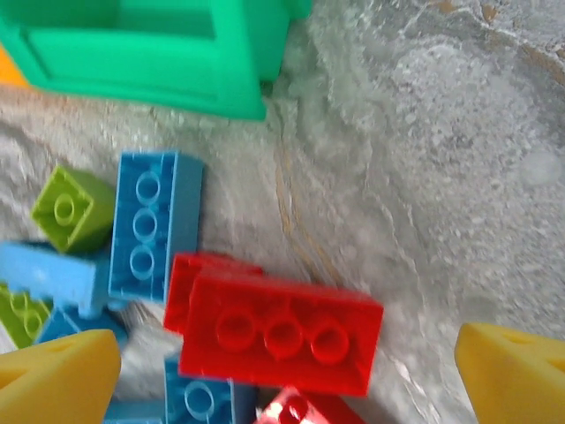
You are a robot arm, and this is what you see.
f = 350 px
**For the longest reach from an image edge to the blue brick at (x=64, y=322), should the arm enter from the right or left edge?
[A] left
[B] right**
B

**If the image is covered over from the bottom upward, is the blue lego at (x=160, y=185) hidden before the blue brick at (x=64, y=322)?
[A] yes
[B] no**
B

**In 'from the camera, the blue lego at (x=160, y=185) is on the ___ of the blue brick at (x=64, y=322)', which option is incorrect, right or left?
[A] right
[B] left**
B

